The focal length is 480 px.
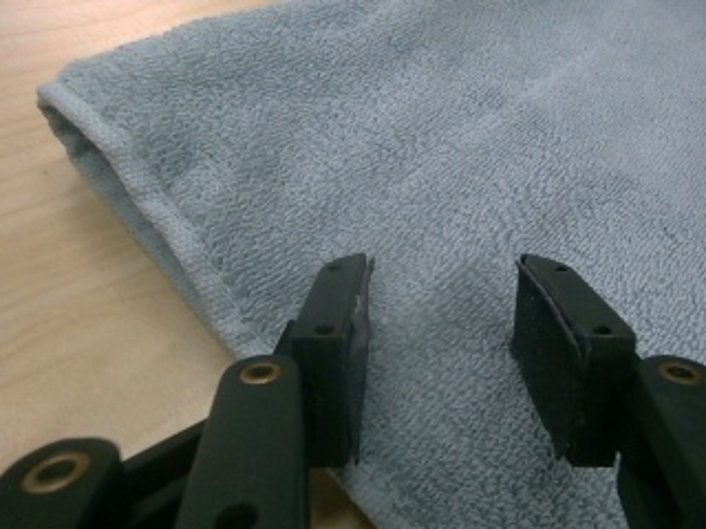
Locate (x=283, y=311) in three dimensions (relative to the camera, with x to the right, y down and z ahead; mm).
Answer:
(-14, 10, 98)

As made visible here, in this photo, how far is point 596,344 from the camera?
0.068 metres

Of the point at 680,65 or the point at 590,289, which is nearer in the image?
the point at 590,289

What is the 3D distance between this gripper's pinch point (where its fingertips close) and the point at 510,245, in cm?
2.5

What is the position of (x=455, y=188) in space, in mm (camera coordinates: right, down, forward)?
(28, -21, 129)

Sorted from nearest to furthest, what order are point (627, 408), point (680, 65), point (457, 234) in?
point (627, 408) → point (457, 234) → point (680, 65)

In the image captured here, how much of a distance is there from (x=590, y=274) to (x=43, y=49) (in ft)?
0.577

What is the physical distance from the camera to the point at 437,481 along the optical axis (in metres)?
0.085

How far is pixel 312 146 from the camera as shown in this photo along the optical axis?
12.8 cm

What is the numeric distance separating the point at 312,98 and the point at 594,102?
10.7 cm

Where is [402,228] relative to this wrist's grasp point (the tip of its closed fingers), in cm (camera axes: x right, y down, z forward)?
(-0.8, -1.6, 0.4)

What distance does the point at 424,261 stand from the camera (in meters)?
0.110

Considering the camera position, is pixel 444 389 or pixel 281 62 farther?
pixel 281 62

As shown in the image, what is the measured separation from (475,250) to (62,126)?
97 millimetres

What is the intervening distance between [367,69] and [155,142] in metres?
0.074

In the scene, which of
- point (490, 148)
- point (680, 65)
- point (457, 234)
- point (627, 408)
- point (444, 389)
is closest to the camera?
point (627, 408)

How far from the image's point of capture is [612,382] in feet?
0.226

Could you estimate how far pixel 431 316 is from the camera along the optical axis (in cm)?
10.1

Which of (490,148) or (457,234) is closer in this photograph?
(457,234)

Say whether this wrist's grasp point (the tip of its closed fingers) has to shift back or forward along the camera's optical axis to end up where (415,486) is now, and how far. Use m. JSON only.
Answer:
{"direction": "back", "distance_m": 0.027}

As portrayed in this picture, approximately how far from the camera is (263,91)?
132mm

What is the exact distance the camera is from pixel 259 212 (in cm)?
10.9

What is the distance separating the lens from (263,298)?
98 mm

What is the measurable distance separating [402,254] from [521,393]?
1.58 inches

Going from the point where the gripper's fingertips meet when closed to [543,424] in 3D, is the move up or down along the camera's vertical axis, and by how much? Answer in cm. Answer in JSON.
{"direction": "down", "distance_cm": 2.1}

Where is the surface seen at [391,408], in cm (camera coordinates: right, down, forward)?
(0.8, 2.8, 9.1)
